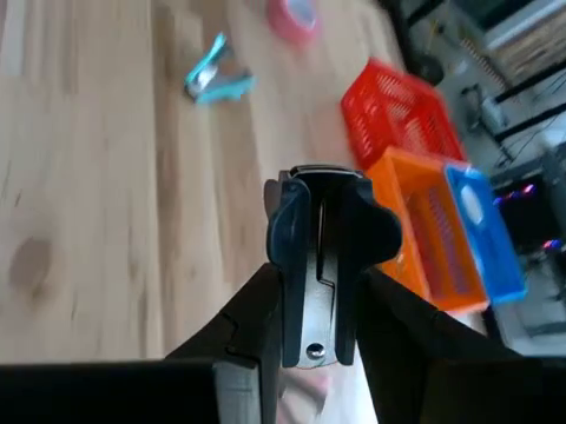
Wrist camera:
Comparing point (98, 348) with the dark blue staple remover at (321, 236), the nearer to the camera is the dark blue staple remover at (321, 236).
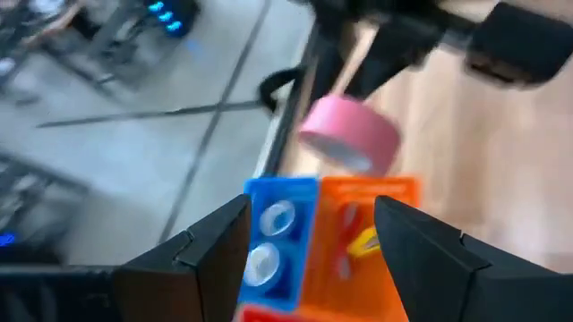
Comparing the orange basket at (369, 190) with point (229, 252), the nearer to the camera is point (229, 252).
